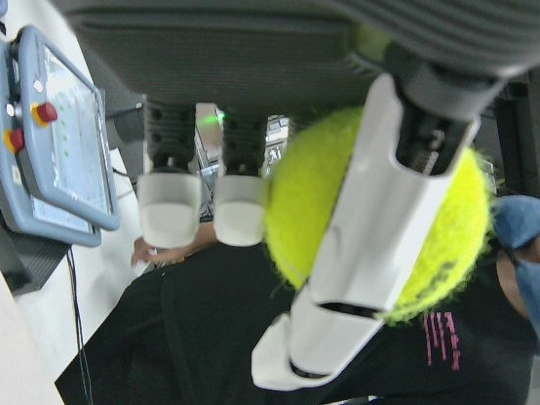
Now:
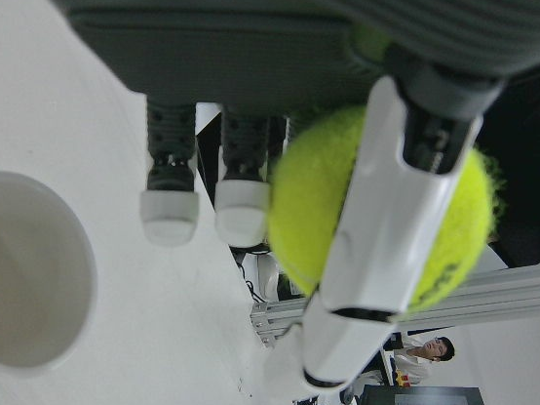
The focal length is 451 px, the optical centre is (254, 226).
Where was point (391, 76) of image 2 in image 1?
on the gripper
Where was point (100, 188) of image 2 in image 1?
out of view
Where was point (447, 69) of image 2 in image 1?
on the gripper
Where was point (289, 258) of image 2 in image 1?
moved
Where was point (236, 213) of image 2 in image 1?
moved
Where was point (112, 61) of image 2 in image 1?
on the gripper
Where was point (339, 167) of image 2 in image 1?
moved
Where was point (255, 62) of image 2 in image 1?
on the gripper
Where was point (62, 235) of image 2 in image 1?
out of view
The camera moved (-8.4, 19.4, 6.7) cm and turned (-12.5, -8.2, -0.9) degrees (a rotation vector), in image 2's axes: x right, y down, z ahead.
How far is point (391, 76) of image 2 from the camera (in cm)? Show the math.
Match in image 1: it moves with the camera, so can't triangulate
Estimated depth ≈ 7.4 cm
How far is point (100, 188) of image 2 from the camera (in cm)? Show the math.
Match in image 1: out of view, so can't triangulate
Estimated depth ≈ 42.3 cm
